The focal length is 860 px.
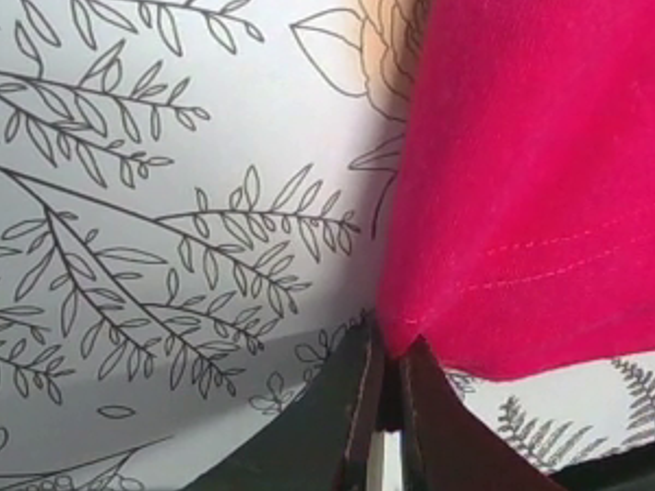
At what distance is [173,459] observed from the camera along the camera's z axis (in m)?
0.15

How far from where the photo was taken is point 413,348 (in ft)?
0.43

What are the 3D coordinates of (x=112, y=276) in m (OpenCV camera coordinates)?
(-0.030, 0.004, 0.123)

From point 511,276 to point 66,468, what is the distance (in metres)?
0.08

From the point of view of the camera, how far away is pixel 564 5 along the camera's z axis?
11.8 centimetres

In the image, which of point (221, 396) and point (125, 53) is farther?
point (221, 396)

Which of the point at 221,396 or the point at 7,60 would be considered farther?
the point at 221,396

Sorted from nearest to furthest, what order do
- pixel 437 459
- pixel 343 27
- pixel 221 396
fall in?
pixel 437 459 < pixel 343 27 < pixel 221 396

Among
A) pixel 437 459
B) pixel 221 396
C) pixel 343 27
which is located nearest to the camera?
pixel 437 459

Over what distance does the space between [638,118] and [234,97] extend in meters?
0.07

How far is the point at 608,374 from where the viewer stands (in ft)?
0.63

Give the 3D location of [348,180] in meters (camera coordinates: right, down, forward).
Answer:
(0.003, -0.010, 0.132)

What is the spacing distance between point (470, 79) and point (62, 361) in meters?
0.07

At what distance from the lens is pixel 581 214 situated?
0.15 meters

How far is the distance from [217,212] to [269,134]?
1.4 cm

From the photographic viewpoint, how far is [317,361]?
150 mm

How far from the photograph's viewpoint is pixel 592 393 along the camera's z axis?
195mm

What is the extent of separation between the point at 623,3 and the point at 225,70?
0.199 feet

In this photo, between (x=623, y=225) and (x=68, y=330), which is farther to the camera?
(x=623, y=225)

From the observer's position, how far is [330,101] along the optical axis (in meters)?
0.12

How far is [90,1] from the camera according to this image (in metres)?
0.10

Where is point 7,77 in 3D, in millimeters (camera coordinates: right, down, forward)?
(-37, -20, 103)

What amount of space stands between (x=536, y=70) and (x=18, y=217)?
2.88 inches
